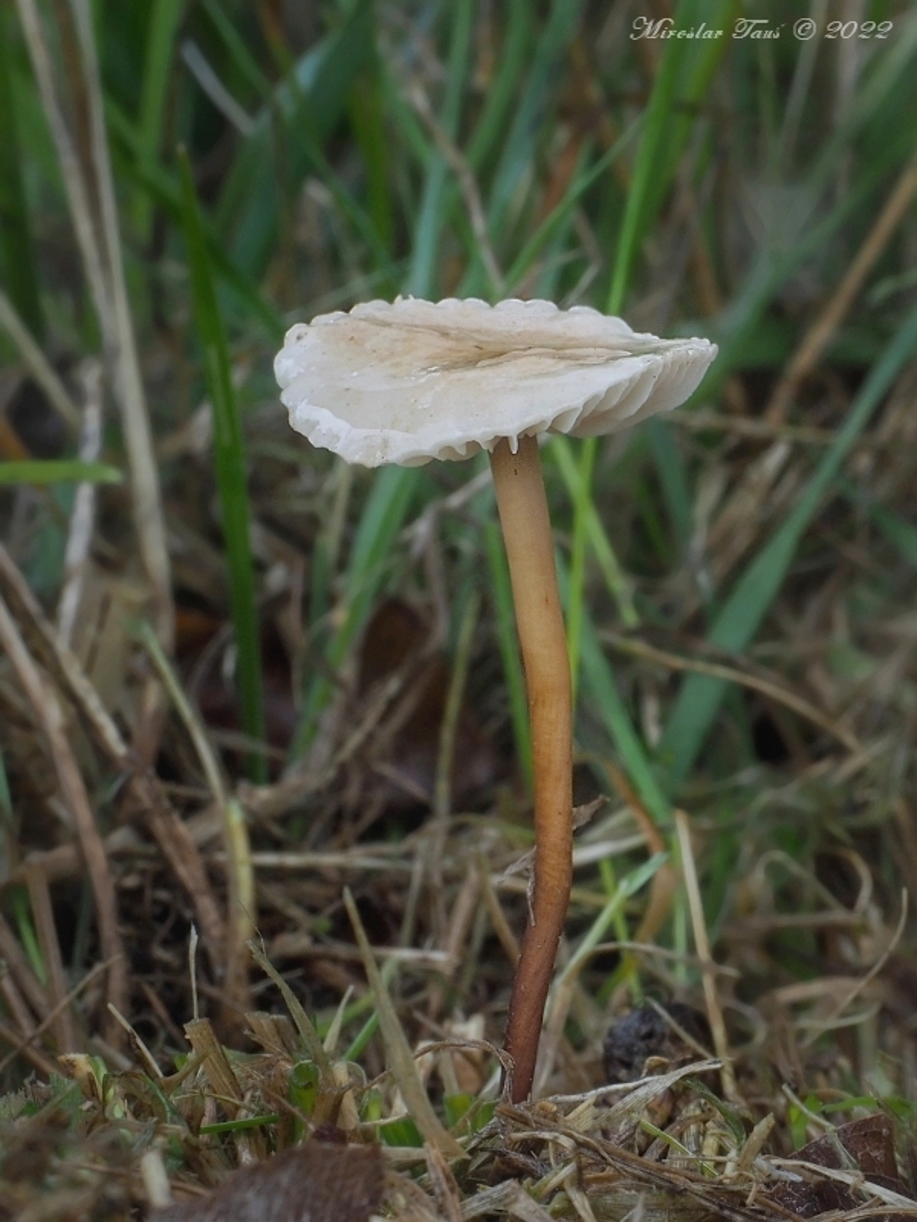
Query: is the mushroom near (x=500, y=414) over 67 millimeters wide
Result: No
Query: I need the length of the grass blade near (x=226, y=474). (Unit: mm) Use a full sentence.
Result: The longest side of the grass blade near (x=226, y=474) is approximately 63 millimeters.
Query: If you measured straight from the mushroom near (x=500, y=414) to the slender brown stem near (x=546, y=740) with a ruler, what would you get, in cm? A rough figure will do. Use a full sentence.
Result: As the crow flies, the mushroom near (x=500, y=414) to the slender brown stem near (x=546, y=740) is 3 centimeters.
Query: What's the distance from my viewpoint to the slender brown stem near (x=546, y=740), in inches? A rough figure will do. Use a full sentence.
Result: The z-distance from the camera to the slender brown stem near (x=546, y=740) is 5 inches.
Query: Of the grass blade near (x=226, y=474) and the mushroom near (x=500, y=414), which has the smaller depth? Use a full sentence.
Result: Measured from the camera, the closer of the grass blade near (x=226, y=474) and the mushroom near (x=500, y=414) is the mushroom.
